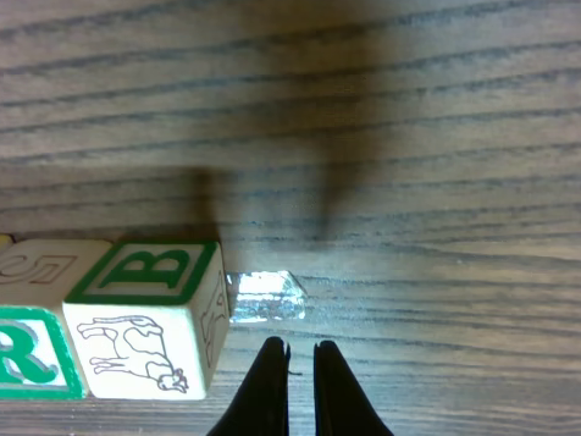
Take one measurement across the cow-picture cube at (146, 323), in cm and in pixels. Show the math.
Physical span ≈ 4.1 cm
Opposite edges: (146, 242), (146, 398)
Span in the image = 398 - 242 = 156 px
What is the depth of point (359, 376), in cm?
13.6
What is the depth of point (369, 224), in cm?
11.0
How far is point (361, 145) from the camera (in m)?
0.101
